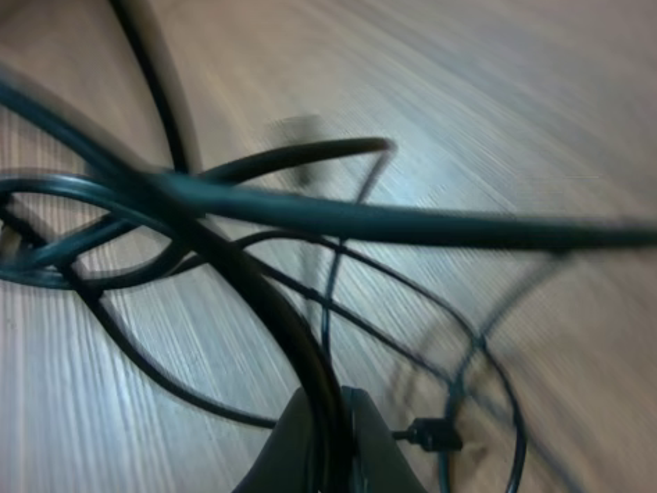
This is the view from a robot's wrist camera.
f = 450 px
(1) distance camera the spot at pixel x=591, y=418
(Unit: cm)
Solution: 18.2 cm
(2) Is it the spot at pixel x=310, y=177 or the spot at pixel x=93, y=38 that's farther from the camera?
Solution: the spot at pixel x=93, y=38
(3) What is the distance between the camera and the spot at pixel x=527, y=93 (cm)?
Solution: 26.3 cm
(4) Quick sanity check: the spot at pixel x=646, y=178 more than 11 cm out from the camera?
Solution: yes
(5) How far is the spot at pixel x=467, y=443 from where the picture was taken (cm)?
Solution: 19.4 cm
(6) Please report the distance between the lens and the spot at pixel x=127, y=302. (Unit: cm)
Solution: 30.0 cm
(7) how far between the spot at pixel x=591, y=418 and the spot at pixel x=93, y=38
(Unit: cm)
Solution: 56.2 cm
